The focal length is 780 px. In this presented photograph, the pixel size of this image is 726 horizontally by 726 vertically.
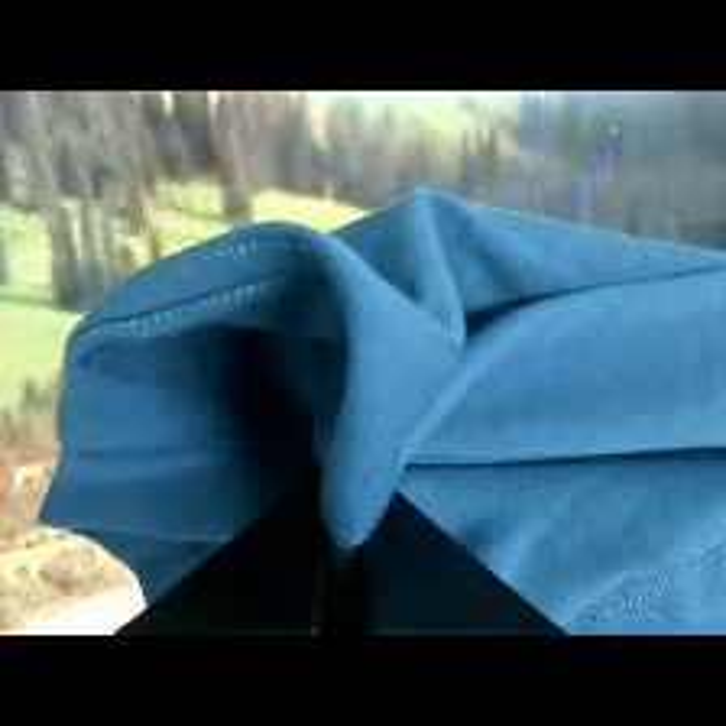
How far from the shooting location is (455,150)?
209 mm

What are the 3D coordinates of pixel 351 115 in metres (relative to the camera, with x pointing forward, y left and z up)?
(0.205, -0.004, 0.069)

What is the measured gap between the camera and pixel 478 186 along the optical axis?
214 mm

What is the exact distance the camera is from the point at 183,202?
20.5 centimetres

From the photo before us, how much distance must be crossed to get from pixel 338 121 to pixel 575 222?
0.073 meters

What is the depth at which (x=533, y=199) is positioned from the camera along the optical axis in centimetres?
21.7

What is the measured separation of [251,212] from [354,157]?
0.103 ft

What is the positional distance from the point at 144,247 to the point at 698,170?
0.156m

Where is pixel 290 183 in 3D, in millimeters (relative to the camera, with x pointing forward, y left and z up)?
(207, 13, 51)

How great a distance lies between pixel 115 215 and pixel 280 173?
0.146 feet

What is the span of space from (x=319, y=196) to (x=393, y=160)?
0.022 metres

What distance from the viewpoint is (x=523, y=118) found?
0.688 ft

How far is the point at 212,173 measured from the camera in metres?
0.204

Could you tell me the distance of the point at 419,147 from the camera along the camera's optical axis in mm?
208

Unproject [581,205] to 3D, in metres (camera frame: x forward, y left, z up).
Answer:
(0.219, -0.069, 0.048)

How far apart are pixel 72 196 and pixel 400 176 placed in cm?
8.6

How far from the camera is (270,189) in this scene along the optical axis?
207 millimetres

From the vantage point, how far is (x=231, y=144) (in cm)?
20.3
